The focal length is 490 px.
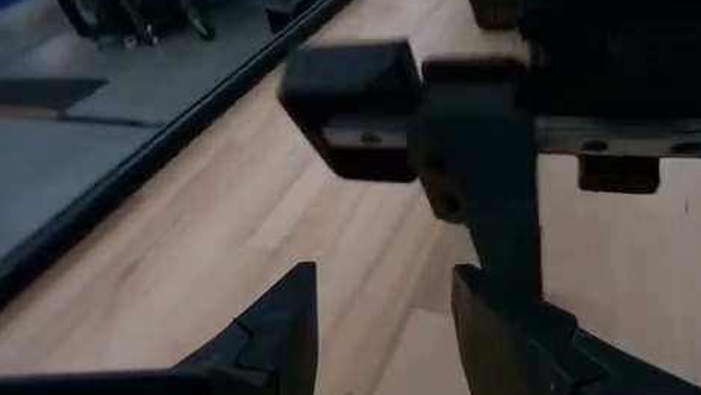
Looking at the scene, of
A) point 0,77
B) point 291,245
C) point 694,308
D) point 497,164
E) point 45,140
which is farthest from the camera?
point 0,77

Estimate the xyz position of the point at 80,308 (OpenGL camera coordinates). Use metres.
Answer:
(-0.163, -0.067, -0.295)

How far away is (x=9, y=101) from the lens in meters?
3.346

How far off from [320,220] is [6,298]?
8.27 inches

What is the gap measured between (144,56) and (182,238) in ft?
11.531

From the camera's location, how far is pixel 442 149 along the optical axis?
0.386 feet

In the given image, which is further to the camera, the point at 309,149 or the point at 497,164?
the point at 309,149

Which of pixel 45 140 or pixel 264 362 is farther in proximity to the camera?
pixel 45 140

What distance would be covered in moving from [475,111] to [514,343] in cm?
5.6

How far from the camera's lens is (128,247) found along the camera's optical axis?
33.4cm

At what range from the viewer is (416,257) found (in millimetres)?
263

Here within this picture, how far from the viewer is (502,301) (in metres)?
0.087

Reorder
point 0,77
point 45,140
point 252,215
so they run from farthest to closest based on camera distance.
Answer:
point 0,77, point 45,140, point 252,215

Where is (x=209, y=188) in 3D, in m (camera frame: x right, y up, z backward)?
(-0.105, 0.007, -0.367)

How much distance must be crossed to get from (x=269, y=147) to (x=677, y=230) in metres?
0.284

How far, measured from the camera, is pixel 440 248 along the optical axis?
26.4cm

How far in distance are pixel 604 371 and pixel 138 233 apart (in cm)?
33.3

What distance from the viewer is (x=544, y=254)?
244 millimetres

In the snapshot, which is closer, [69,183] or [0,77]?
[69,183]

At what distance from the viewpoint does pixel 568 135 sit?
0.126m

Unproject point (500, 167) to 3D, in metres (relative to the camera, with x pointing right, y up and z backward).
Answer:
(0.035, 0.007, -0.113)

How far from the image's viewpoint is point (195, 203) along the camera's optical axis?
35.6 centimetres

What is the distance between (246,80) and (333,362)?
346 millimetres
